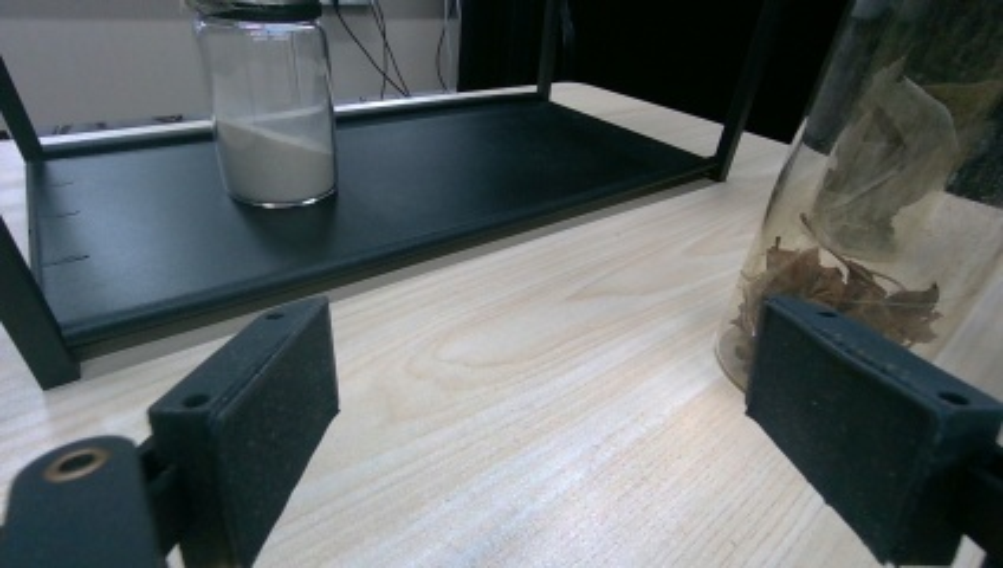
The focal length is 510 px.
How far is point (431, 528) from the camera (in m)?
0.135
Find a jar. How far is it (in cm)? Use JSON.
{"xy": [263, 41], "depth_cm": 22.1}
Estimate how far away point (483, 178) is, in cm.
32.0
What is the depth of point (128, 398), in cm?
16.3
